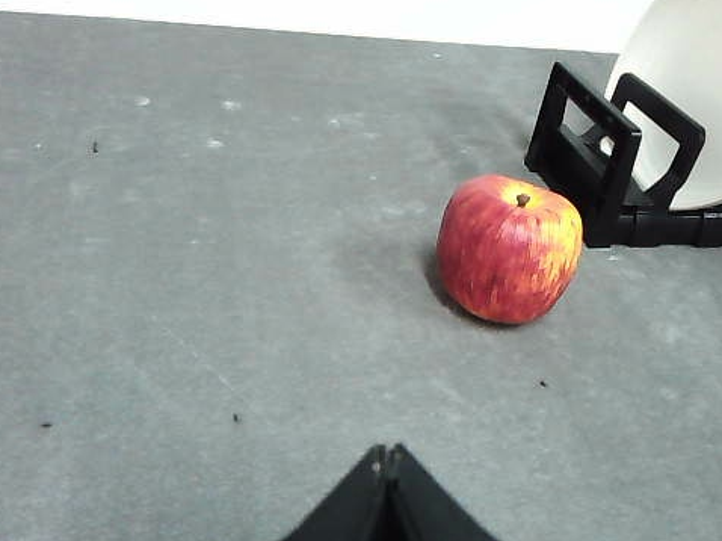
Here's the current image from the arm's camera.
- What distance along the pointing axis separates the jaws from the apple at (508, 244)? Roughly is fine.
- ~21cm.
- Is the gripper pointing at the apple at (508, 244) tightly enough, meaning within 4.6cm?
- No.
